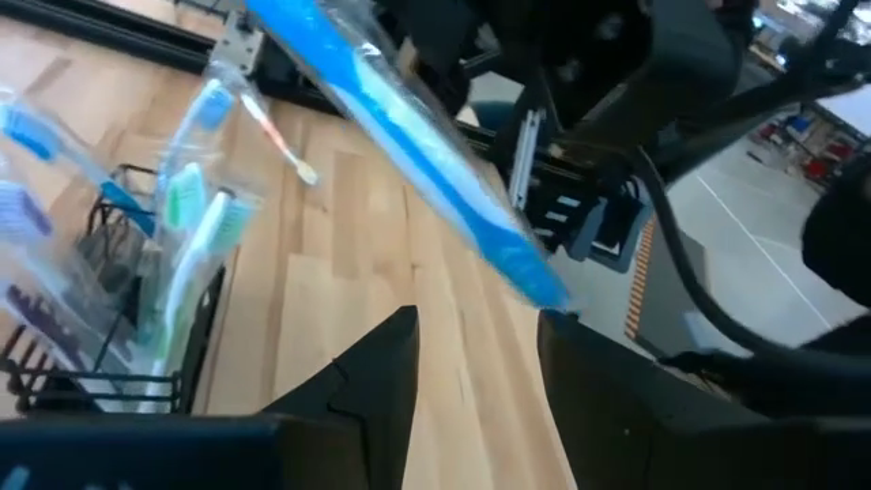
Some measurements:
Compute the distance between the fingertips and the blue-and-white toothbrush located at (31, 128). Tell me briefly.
Something like 245 millimeters.
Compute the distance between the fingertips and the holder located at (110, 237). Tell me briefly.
Something like 300 millimeters.
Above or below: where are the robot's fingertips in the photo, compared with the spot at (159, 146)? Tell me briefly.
The robot's fingertips appear below the spot at (159, 146) in the photo.
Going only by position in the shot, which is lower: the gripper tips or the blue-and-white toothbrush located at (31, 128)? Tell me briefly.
The gripper tips are lower in the shot.
